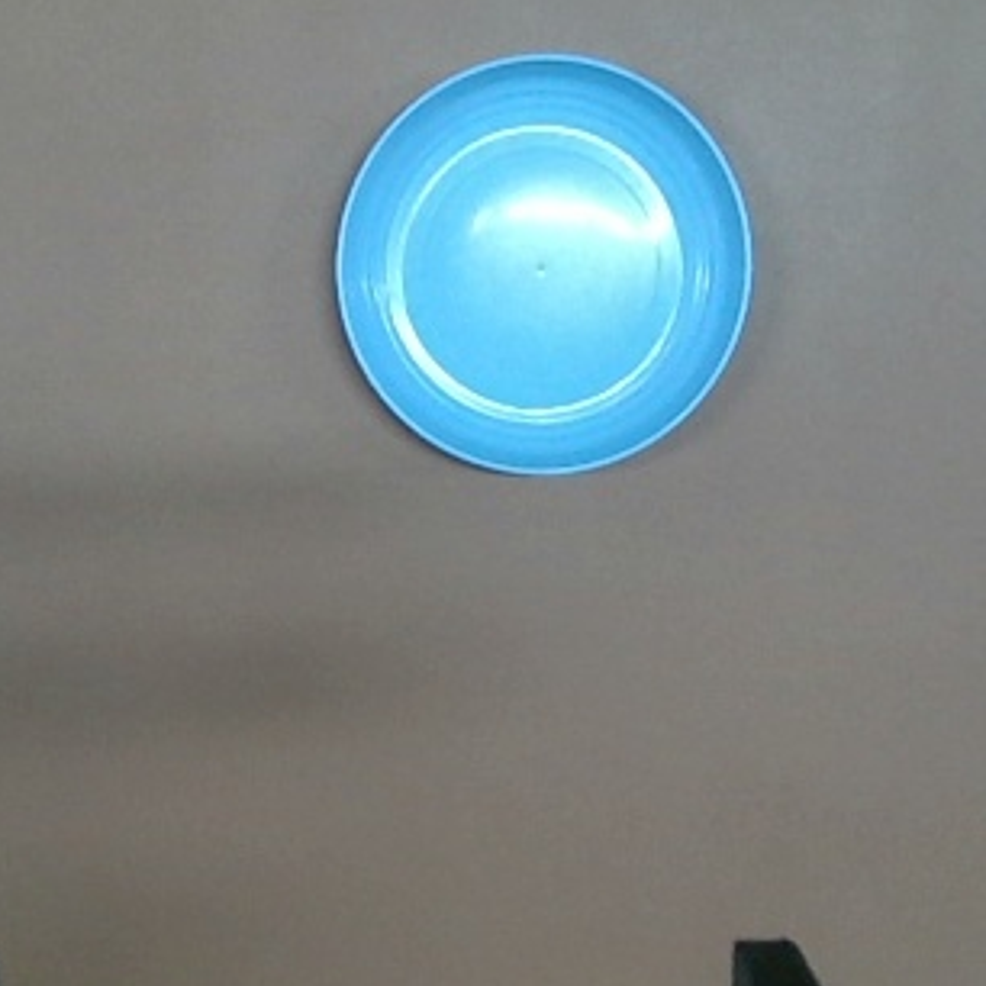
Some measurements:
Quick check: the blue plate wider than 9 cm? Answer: Yes
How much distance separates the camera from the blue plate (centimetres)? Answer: About 60.7 cm
